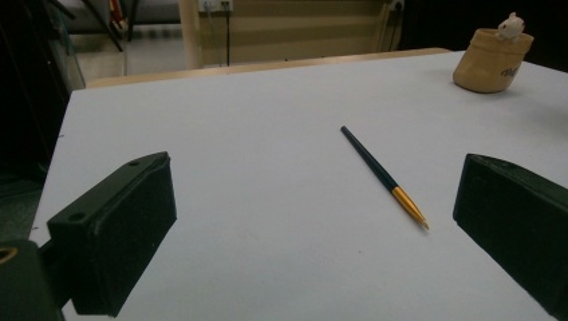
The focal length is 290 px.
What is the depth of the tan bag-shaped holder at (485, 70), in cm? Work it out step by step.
True span ≈ 7.3 cm
Edge pixels: (469, 48), (516, 72)
Span in the image = sqrt((516 - 469)^2 + (72 - 48)^2) = 53 px
Depth = focal length * true span / span in the image = 290 * 7.3 / 53 = 39.9 cm
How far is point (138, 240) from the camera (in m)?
0.073
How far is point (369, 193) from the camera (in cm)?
23.2
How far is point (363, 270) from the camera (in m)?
0.174
